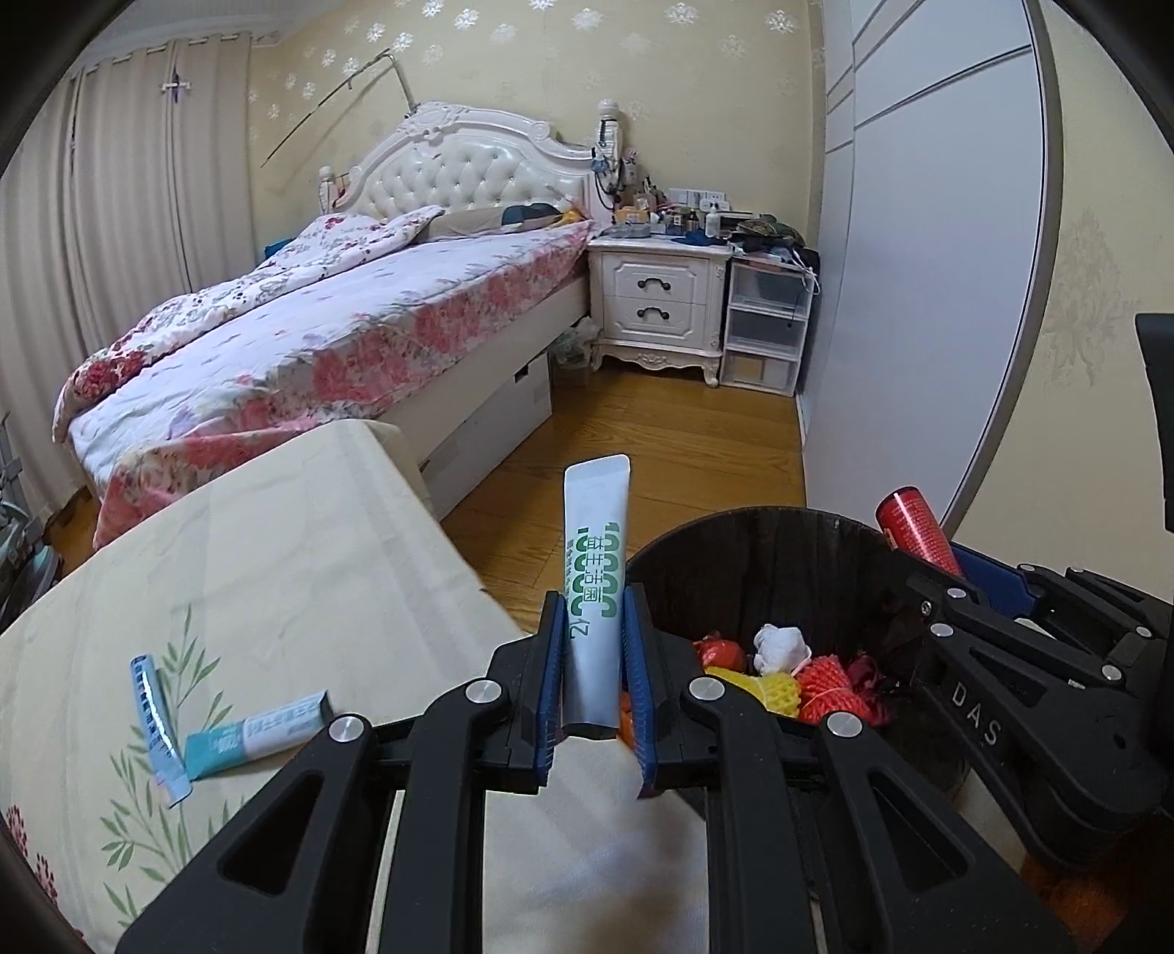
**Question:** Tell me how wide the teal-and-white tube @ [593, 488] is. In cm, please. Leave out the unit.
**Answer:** 1.5

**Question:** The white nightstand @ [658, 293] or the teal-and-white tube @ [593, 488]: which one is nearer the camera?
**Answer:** teal-and-white tube

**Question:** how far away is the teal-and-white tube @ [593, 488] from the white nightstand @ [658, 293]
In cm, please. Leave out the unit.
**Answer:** 161.0

